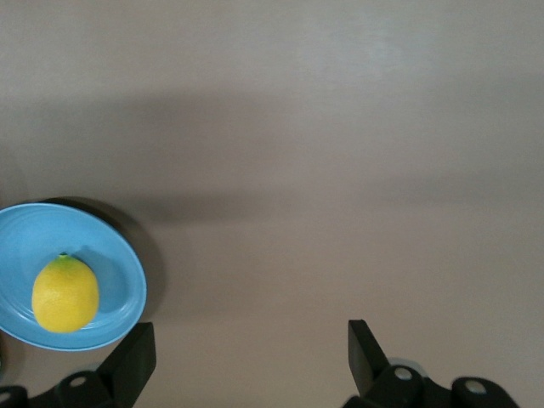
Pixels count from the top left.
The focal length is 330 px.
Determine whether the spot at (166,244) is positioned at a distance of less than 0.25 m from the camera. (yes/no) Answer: no
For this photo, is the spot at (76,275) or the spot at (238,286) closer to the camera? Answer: the spot at (76,275)
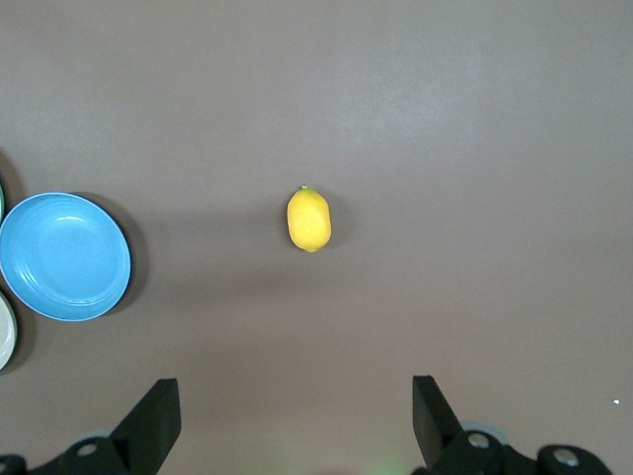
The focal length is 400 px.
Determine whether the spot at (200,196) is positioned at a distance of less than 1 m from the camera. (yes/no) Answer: yes
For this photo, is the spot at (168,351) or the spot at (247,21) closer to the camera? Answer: the spot at (247,21)
